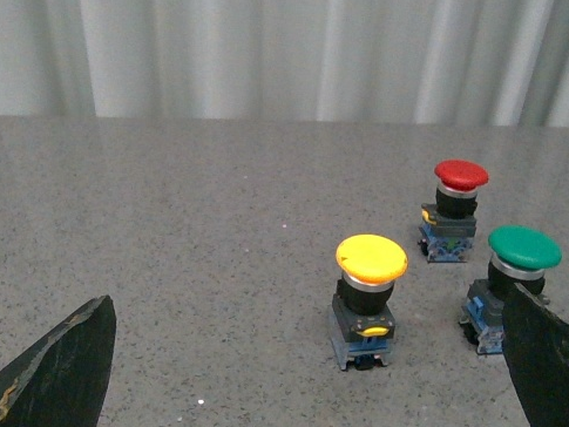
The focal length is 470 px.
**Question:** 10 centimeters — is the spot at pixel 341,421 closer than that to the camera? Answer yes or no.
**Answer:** No.

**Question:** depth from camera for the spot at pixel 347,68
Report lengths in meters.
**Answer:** Close to 0.641 meters.

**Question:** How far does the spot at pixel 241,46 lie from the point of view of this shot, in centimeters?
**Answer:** Close to 62.4 centimeters.

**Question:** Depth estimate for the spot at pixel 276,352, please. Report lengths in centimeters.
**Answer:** That's 29.2 centimeters.

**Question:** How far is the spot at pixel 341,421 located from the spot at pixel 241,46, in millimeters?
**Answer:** About 509 millimeters.

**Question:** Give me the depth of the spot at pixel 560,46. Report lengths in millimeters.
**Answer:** 651 millimeters.

